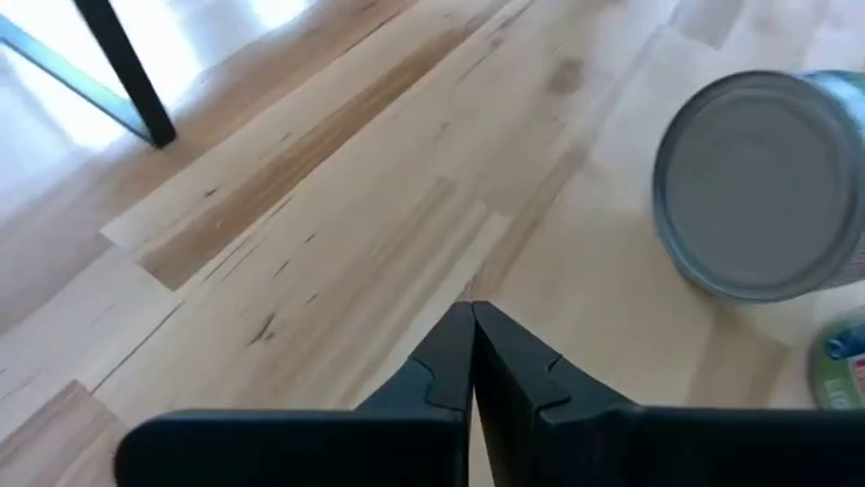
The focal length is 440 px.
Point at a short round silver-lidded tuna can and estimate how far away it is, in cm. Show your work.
Location: (758, 183)
Edge pixels: (758, 72), (758, 300)
Apparent size = 300 - 72 = 228 px
Actual size ≈ 8.6 cm
Distance from the camera = focal length · actual size / apparent size = 440 · 8.6 / 228 = 16.6 cm
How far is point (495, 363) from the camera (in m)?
0.077
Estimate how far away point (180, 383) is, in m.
0.152
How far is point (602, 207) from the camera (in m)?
0.211
